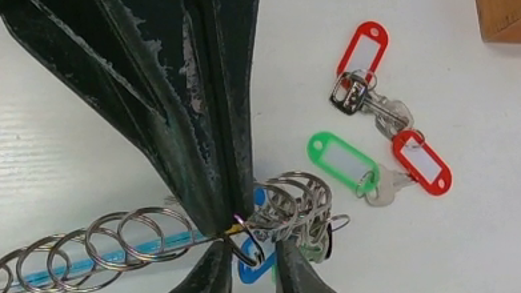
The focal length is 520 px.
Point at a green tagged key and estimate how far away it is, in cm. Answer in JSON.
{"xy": [336, 156], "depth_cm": 31.0}
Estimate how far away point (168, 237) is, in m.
0.276
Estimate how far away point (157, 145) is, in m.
0.131
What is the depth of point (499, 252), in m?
0.331
